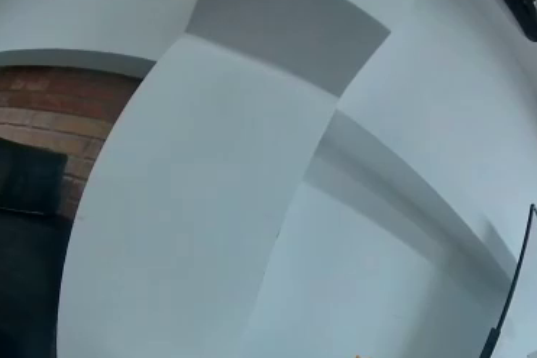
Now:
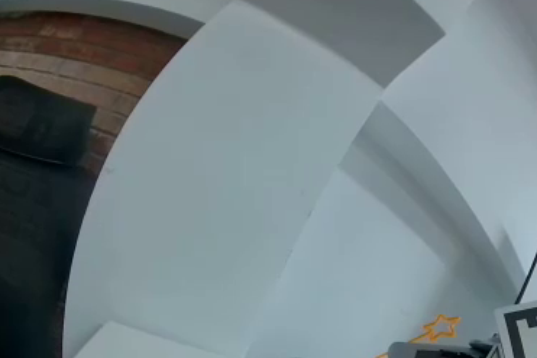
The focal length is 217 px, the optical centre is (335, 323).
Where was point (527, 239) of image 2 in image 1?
[513, 227]
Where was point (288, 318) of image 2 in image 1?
[276, 338]
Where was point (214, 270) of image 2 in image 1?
[190, 301]
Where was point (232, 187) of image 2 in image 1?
[197, 218]
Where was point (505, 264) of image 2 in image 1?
[494, 255]
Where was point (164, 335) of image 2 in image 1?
out of view
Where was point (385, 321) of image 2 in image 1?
[377, 328]
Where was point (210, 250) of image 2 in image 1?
[183, 282]
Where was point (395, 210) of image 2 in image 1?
[372, 217]
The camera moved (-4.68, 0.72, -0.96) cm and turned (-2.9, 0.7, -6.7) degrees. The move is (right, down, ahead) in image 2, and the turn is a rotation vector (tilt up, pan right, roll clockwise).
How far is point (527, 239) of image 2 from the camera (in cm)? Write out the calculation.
Same point in image 1: (513, 227)
Lens distortion: too large to triangulate
Estimated depth ≈ 89.9 cm
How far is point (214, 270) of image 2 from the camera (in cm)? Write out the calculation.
Same point in image 1: (190, 301)
Lens distortion: too large to triangulate
Estimated depth ≈ 38.2 cm
